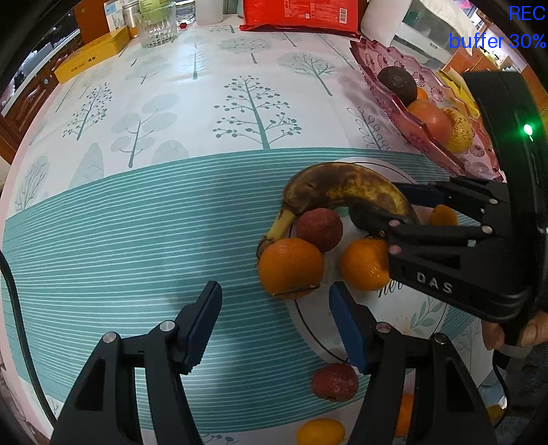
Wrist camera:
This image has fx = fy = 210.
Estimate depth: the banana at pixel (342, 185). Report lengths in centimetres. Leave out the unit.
14.5
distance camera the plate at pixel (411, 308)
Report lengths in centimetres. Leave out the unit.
15.4
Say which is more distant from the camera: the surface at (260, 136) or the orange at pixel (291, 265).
surface at (260, 136)
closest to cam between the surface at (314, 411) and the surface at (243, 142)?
surface at (314, 411)
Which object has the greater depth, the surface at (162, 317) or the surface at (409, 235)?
surface at (162, 317)
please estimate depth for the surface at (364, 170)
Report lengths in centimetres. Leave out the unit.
14.9
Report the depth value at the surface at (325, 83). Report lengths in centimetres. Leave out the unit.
22.5
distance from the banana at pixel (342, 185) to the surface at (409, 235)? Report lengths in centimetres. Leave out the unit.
6.2
